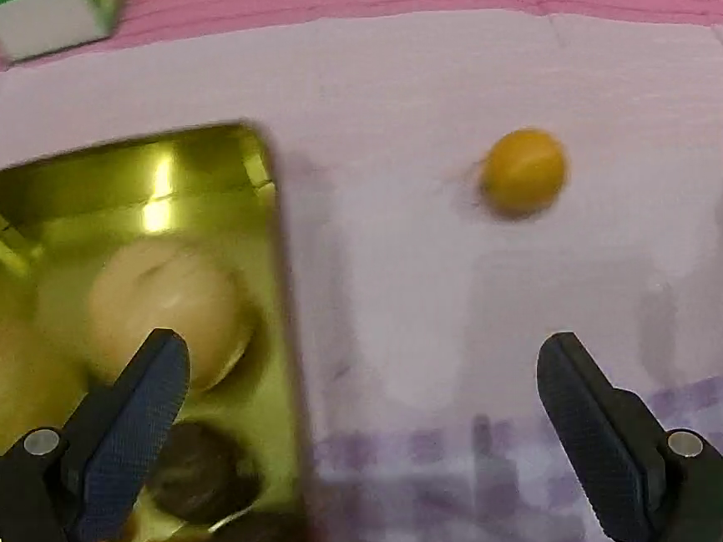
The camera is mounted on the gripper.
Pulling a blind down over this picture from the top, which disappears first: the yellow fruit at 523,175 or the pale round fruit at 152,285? the yellow fruit
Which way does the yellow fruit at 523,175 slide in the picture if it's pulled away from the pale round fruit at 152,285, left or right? right
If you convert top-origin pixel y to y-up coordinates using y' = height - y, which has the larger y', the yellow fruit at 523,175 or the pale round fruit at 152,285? the yellow fruit
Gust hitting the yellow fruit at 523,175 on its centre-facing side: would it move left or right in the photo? right
